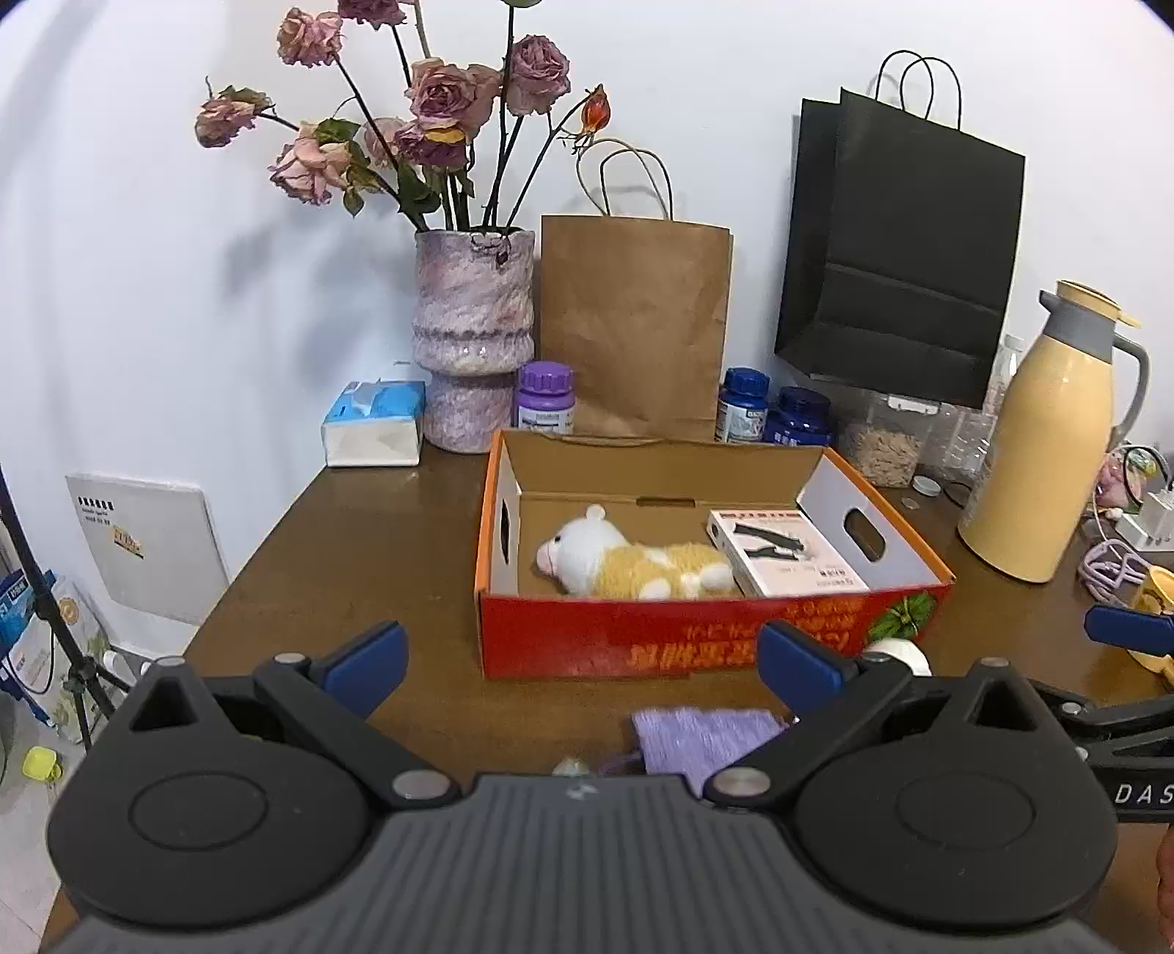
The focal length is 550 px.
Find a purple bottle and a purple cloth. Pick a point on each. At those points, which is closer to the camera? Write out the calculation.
Purple bottle: at (544, 382), depth ≈ 54.2 cm
Purple cloth: at (690, 743), depth ≈ 25.8 cm
Compare the depths: 25.8 < 54.2
Closer: purple cloth
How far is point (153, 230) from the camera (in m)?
0.544
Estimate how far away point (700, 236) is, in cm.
51.9
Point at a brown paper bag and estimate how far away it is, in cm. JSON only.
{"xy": [633, 293], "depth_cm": 54.6}
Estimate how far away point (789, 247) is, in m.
0.575
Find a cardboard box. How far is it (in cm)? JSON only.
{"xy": [658, 492], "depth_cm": 52.4}
